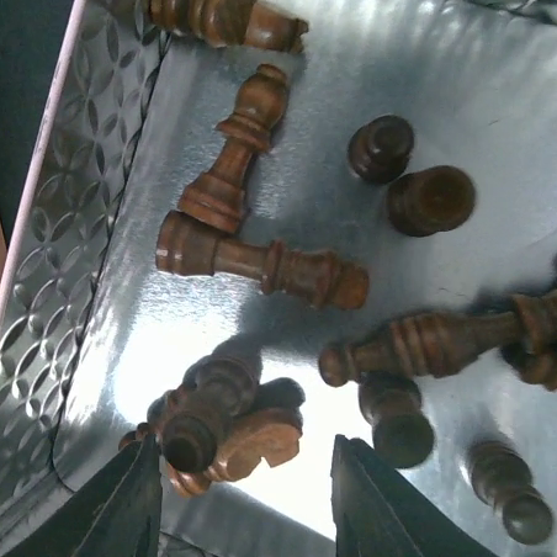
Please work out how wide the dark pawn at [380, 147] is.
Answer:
about 0.015 m
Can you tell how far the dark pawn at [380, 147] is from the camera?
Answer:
about 0.113 m
